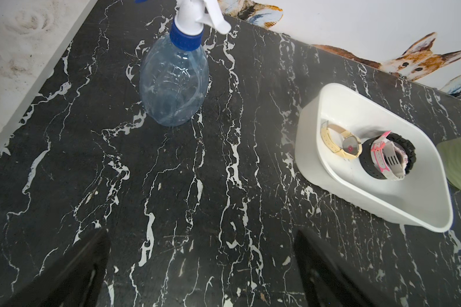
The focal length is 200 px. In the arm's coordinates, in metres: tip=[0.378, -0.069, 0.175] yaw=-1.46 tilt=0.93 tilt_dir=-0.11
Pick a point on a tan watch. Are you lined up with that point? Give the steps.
Tan watch: at (350, 150)
Going straight down, the gripper lands at: (165, 229)
Error right in the image: about 0.308 m
Error up in the image: about 0.113 m
Image right, in the arm's axes = (cos(yaw), sin(yaw)) = (cos(-1.46), sin(-1.46)) = (0.111, -0.994)
Image up, in the arm's axes = (-sin(yaw), cos(yaw)) = (0.994, 0.111)
Move = error right * image right + error up * image up = 0.308 * (0.111, -0.994) + 0.113 * (0.994, 0.111) = (0.147, -0.294) m
Goal = tip + move = (0.378, -0.069) + (0.147, -0.294) = (0.525, -0.363) m
Distance to move = sqrt(0.147^2 + (-0.294)^2) = 0.329 m
Lined up (within 0.02 m)? 0.329 >= 0.02, so no
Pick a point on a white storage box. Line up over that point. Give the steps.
White storage box: at (412, 200)
Going straight down, the gripper lands at: (165, 229)
Error right in the image: about 0.409 m
Error up in the image: about 0.036 m
Image right, in the arm's axes = (cos(yaw), sin(yaw)) = (cos(-1.46), sin(-1.46)) = (0.111, -0.994)
Image up, in the arm's axes = (-sin(yaw), cos(yaw)) = (0.994, 0.111)
Move = error right * image right + error up * image up = 0.409 * (0.111, -0.994) + 0.036 * (0.994, 0.111) = (0.081, -0.403) m
Goal = tip + move = (0.378, -0.069) + (0.081, -0.403) = (0.459, -0.472) m
Distance to move = sqrt(0.081^2 + (-0.403)^2) = 0.411 m
Lined up already (within 0.02 m)? 0.411 >= 0.02, so no
